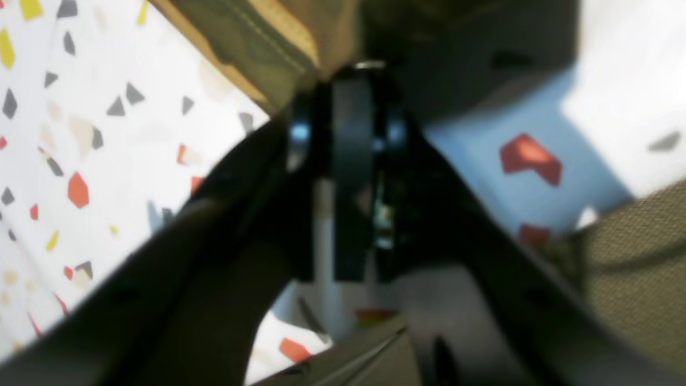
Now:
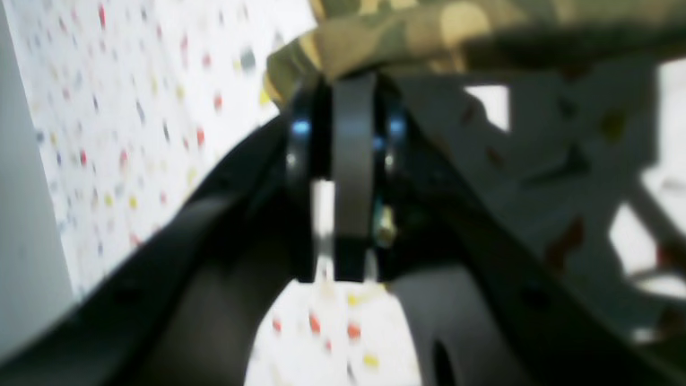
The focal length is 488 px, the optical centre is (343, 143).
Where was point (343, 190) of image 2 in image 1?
moved
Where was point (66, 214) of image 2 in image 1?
out of view
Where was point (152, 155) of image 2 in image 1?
out of view
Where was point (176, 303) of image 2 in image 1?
on the gripper
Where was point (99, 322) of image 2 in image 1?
on the gripper
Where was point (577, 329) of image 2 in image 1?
on the gripper
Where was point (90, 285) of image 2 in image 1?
out of view
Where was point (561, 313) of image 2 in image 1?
on the gripper
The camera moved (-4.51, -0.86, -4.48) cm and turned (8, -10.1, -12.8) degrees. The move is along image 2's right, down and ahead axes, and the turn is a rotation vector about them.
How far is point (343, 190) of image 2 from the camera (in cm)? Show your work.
Same point in image 1: it moved, so can't triangulate
Depth by eye ≈ 9.2 cm
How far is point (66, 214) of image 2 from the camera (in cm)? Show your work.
Same point in image 1: out of view, so can't triangulate
Depth by eye ≈ 38.9 cm
